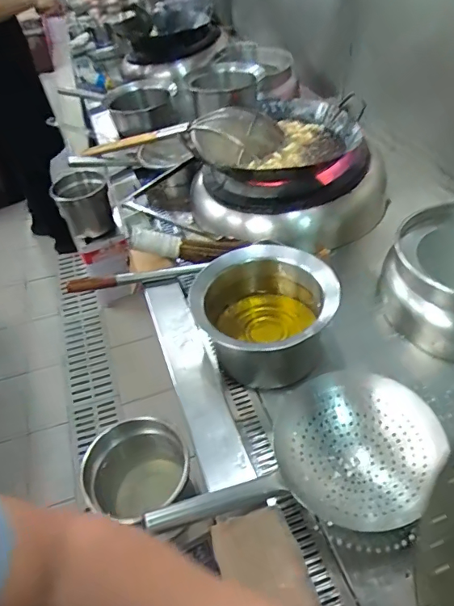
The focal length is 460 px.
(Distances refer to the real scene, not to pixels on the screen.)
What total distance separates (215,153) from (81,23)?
1.425 metres

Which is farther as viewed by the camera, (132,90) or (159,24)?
(159,24)

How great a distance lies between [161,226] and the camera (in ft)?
3.927

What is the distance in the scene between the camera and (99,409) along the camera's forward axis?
168.1 centimetres

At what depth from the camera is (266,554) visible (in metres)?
0.619

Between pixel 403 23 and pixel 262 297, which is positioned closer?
pixel 262 297

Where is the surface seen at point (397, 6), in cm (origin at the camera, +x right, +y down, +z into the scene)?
(57.8, -100.7, 155.6)

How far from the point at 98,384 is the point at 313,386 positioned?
1.172 m

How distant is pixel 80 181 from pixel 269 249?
1.172m

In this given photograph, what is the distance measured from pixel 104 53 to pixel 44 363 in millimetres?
1454

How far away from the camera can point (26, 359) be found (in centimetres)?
183.2

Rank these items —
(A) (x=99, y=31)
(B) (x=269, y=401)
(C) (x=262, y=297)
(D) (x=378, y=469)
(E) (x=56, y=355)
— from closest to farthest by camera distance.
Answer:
(D) (x=378, y=469) < (B) (x=269, y=401) < (C) (x=262, y=297) < (E) (x=56, y=355) < (A) (x=99, y=31)

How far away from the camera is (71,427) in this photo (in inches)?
64.04

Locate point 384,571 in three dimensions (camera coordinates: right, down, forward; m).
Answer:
(0.223, 0.381, 0.649)

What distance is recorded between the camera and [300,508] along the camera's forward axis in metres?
0.715

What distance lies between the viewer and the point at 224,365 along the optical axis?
867mm

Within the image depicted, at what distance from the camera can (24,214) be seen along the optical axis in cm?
241.3

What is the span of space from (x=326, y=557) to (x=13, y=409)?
1.421 metres

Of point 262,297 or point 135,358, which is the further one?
point 135,358

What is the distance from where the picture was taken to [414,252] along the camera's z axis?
98.1 cm

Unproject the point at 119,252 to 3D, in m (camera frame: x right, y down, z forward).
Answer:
(-0.427, -0.200, 1.811)

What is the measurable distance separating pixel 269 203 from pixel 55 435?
1.115 metres

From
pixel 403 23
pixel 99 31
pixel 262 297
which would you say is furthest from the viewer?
pixel 99 31
